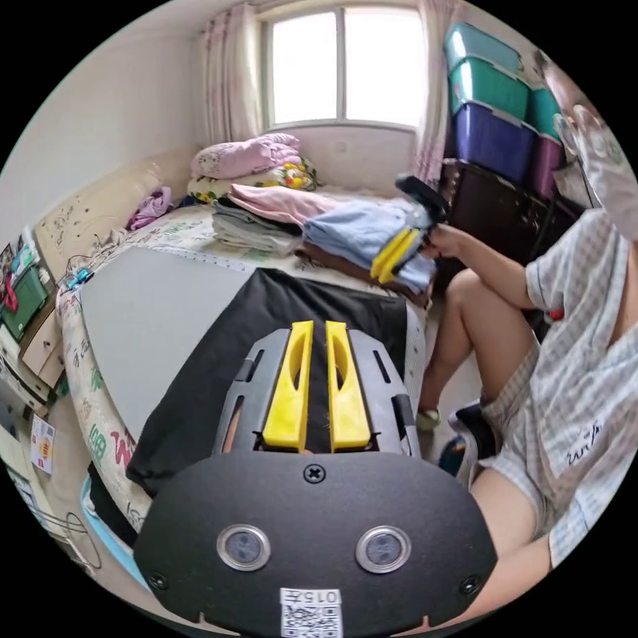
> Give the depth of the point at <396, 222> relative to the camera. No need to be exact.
22 in
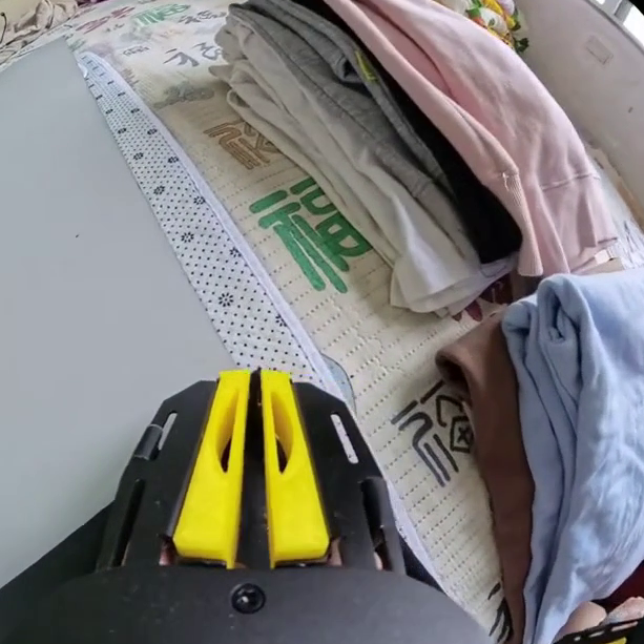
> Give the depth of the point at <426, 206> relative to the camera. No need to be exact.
9 in
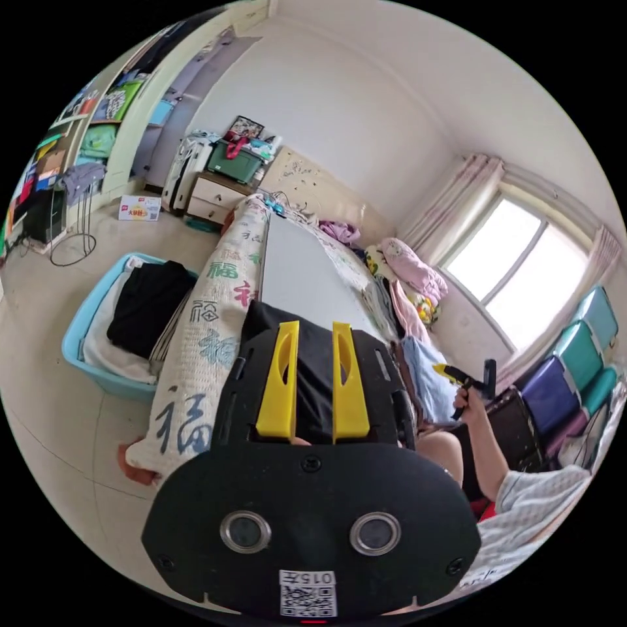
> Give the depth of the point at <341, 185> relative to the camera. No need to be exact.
75 in
